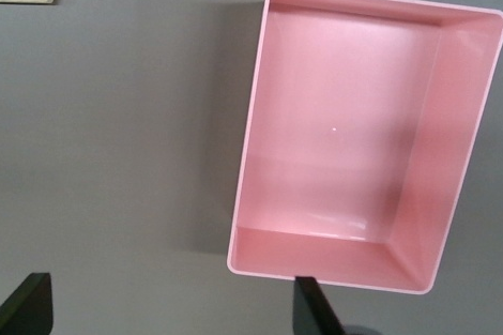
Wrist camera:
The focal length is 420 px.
[request] What's the left-right separation from the fingertips to the bin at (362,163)?
[reply] right by 22.6 centimetres
